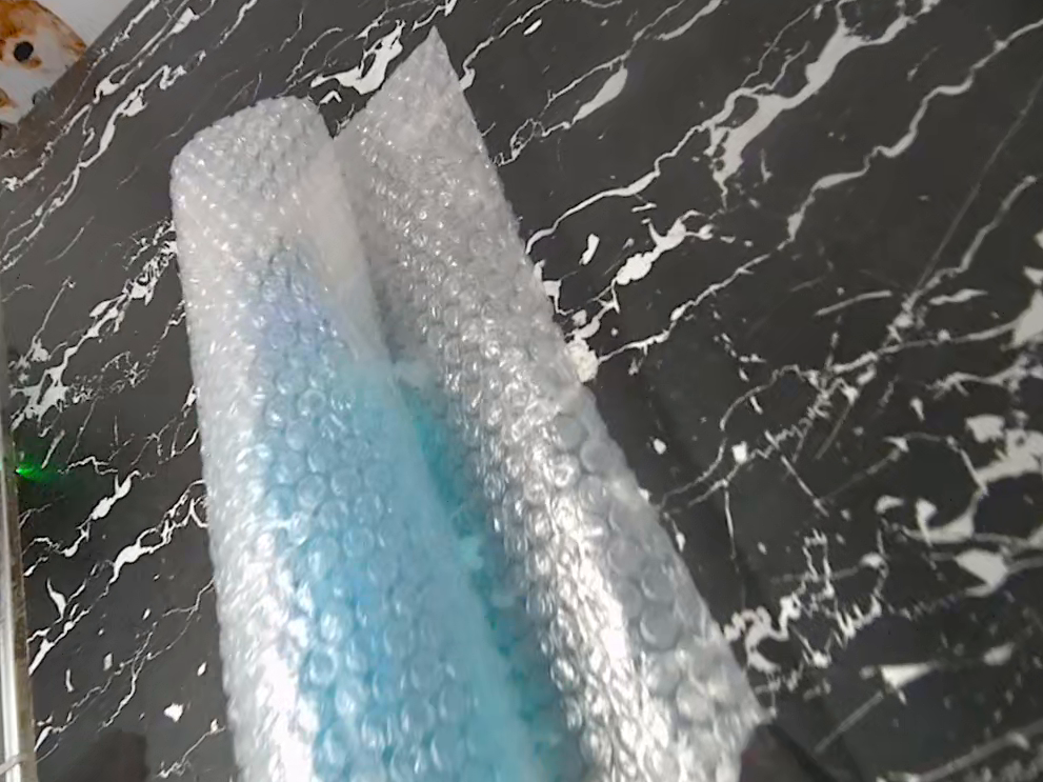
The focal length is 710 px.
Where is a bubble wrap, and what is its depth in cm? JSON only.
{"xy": [488, 701], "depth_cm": 19.9}
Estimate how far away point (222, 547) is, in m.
0.229
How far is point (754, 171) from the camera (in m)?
0.244
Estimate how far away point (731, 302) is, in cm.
23.4
